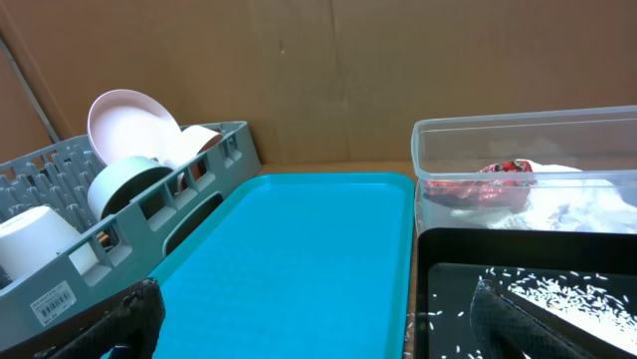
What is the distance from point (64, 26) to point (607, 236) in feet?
3.267

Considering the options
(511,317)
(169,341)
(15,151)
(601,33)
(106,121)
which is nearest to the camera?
(511,317)

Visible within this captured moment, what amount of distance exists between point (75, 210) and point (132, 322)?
0.554 metres

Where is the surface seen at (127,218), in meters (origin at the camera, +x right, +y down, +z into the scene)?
(-0.218, 0.047, 0.372)

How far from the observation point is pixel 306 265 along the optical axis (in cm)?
38.6

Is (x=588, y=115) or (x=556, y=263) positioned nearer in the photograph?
(x=556, y=263)

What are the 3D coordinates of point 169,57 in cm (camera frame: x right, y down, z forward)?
(-29.7, -24.6, 65.3)

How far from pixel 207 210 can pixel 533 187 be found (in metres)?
0.433

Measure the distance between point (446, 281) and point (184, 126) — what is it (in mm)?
619

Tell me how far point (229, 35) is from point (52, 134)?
688 millimetres

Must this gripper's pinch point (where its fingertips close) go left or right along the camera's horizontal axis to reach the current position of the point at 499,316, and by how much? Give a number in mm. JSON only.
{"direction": "right", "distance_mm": 46}

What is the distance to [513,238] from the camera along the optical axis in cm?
32.5

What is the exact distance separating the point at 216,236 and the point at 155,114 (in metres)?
0.323

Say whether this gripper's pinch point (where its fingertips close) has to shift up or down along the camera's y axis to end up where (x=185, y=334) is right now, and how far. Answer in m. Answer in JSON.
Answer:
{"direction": "down", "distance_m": 0.121}

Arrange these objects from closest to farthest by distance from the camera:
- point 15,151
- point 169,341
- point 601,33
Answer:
point 169,341
point 601,33
point 15,151

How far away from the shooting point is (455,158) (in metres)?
0.485

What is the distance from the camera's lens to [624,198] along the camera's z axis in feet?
0.941

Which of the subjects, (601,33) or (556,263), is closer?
(556,263)

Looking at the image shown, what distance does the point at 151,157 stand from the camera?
58.6 centimetres

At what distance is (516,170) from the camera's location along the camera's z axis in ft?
1.190

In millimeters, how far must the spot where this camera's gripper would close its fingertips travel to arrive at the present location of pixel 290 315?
249

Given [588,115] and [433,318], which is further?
[588,115]

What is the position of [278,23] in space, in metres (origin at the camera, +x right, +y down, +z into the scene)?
(-0.065, -0.270, 0.562)

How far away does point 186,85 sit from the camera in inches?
26.45

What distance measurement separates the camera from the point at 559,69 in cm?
48.6

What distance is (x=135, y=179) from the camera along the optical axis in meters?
0.402

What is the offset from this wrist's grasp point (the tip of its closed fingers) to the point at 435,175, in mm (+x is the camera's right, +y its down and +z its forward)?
(119, -38, 226)
